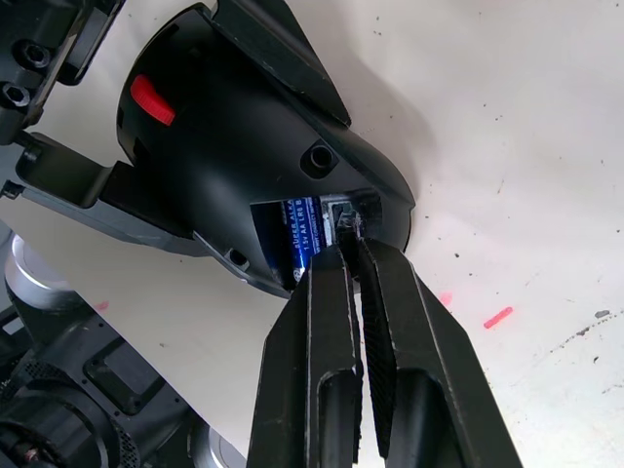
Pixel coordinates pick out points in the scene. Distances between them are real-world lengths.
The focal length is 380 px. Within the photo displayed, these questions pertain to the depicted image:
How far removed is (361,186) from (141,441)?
13.74 inches

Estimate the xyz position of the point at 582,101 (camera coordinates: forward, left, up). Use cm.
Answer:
(11.0, -7.7, 3.5)

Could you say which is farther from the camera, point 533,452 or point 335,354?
point 533,452

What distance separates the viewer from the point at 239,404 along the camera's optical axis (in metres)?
0.178

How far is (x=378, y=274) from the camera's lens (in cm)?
7.8

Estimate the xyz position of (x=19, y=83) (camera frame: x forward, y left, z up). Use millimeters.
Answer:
(91, 70, 34)

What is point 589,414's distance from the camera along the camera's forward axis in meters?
0.134

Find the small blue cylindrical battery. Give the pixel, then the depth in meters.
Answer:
(299, 234), 0.114 meters

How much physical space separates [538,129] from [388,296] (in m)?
0.080

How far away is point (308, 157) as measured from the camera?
0.350ft

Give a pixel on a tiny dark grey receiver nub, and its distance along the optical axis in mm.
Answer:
(348, 219), 114 mm

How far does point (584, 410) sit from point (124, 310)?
0.192 metres

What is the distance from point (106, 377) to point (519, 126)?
0.370 meters

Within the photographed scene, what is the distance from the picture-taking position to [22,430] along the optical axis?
293 mm

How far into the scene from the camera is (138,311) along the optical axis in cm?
17.9

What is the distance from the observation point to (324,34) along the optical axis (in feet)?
0.405

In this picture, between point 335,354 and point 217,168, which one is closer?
point 335,354

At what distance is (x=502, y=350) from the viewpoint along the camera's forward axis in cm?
13.6

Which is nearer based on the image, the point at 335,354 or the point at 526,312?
the point at 335,354
